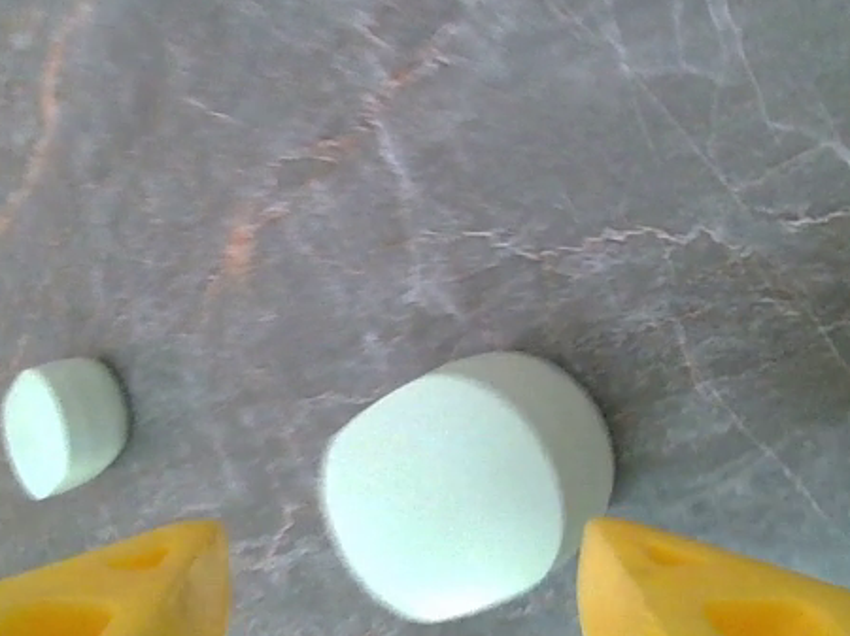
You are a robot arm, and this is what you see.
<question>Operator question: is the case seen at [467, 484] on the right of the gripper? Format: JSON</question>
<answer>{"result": true}</answer>
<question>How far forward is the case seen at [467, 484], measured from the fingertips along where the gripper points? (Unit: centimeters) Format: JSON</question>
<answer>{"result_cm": 2.7}</answer>
